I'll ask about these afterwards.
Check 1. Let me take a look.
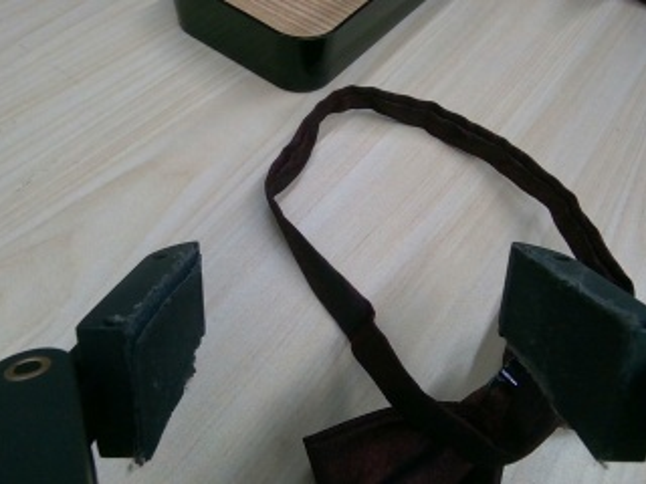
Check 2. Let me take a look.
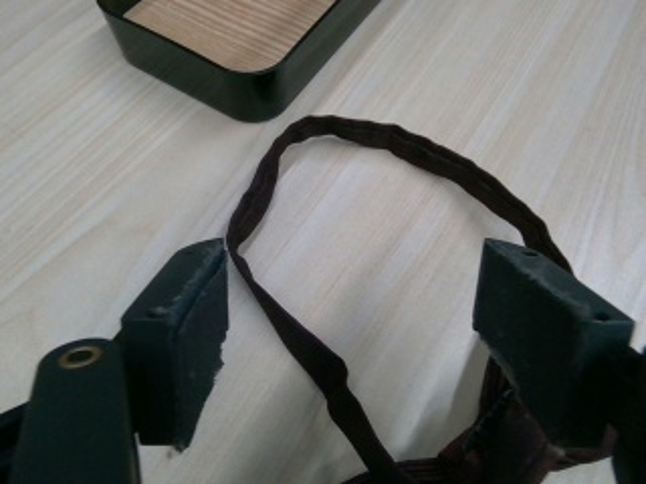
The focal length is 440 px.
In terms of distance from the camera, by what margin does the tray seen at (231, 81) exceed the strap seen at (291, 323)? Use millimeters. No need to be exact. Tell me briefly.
25 mm farther.
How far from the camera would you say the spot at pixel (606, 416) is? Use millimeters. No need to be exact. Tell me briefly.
Roughly 71 mm from the viewpoint.
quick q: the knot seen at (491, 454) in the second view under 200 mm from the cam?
yes
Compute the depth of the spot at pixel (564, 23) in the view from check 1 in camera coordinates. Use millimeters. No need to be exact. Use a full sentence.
The camera is 258 mm from the spot at pixel (564, 23) in the view from check 1.
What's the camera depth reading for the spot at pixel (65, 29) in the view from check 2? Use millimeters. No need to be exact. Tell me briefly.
About 221 mm from the camera.
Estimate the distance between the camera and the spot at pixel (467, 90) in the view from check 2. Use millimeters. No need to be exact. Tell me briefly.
Roughly 217 mm.
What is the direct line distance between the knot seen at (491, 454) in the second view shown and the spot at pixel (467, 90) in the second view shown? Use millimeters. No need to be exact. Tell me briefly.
Around 166 mm.
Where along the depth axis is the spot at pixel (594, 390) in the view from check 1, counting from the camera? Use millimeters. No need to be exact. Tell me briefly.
Depth: 73 mm.
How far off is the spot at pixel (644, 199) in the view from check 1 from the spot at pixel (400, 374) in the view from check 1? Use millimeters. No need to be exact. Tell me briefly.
Estimated: 148 mm.
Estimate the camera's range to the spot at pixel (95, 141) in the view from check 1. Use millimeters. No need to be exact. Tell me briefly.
That's 186 mm.
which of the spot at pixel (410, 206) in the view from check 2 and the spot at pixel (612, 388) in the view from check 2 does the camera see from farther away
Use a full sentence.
My answer is the spot at pixel (410, 206) in the view from check 2.
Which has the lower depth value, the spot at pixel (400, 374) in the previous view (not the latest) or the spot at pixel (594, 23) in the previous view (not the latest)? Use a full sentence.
The spot at pixel (400, 374) in the previous view (not the latest) sits closer.
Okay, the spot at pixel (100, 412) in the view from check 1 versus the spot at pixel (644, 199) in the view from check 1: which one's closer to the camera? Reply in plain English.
Looks like the spot at pixel (100, 412) in the view from check 1.
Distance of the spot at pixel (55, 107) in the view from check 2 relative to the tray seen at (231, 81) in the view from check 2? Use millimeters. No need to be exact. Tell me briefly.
~89 mm
